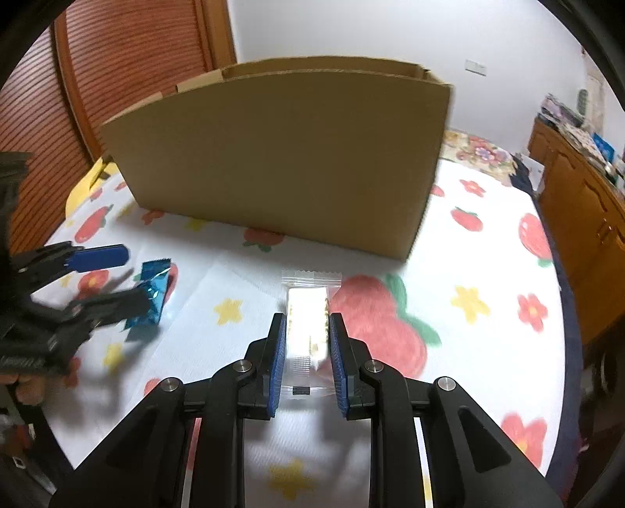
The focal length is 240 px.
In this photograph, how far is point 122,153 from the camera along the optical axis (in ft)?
0.564

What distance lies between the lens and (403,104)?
3.34 inches

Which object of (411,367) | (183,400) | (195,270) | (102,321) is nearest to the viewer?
(183,400)

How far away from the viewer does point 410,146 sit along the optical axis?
0.100 metres

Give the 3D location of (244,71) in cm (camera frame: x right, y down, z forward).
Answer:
(-9.5, -29.2, 28.1)

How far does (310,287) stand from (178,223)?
0.165 metres

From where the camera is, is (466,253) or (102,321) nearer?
(102,321)

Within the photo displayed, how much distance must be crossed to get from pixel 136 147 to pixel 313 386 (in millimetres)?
231

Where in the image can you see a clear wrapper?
[309,313]

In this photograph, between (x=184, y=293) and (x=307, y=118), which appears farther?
(x=184, y=293)

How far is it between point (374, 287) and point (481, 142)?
121.3 cm

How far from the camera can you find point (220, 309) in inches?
5.97

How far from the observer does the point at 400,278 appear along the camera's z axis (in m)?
0.157

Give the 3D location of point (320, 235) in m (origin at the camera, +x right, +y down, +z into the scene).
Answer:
(0.011, -0.018, 0.175)

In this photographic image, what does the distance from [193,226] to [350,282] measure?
6.00 inches

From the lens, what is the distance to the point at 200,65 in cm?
78.2

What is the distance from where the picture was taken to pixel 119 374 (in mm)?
118

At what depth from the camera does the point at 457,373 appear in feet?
0.359
